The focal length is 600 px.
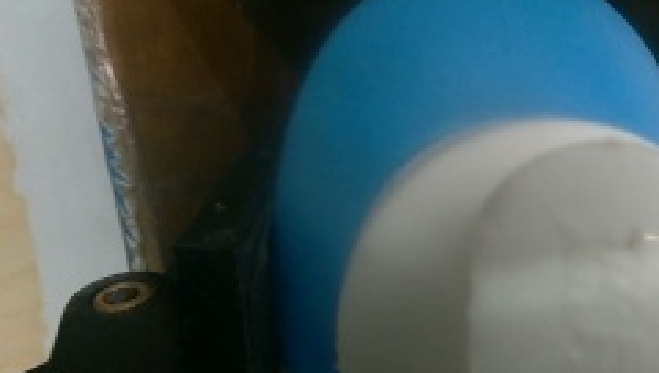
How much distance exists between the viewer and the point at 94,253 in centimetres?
29.1

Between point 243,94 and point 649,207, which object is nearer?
point 649,207

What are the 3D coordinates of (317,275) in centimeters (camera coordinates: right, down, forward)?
(-0.1, 1.1, 7.8)

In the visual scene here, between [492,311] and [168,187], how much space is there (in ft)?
0.237

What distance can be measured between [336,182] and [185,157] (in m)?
0.044

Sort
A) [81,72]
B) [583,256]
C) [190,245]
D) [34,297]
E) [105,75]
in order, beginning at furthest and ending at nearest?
[34,297] → [81,72] → [105,75] → [190,245] → [583,256]

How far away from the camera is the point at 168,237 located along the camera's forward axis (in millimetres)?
99

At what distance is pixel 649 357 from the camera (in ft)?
0.175

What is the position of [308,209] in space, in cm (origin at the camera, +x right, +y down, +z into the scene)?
(-0.2, 0.3, 7.9)

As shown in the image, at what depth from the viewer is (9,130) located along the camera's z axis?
291mm

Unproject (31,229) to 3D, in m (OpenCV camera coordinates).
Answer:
(-0.137, 0.019, 0.299)

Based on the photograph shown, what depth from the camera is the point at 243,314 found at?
0.249 ft

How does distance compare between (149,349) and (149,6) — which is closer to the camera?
(149,349)

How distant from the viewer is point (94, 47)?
0.098 m

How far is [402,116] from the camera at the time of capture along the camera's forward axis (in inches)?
2.90

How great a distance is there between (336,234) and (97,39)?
53mm

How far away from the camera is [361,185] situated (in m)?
0.074

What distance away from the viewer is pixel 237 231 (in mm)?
77

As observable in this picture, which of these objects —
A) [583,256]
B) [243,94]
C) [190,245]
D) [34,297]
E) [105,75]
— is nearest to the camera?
[583,256]

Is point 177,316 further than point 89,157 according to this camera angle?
No

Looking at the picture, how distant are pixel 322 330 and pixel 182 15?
7.9 centimetres
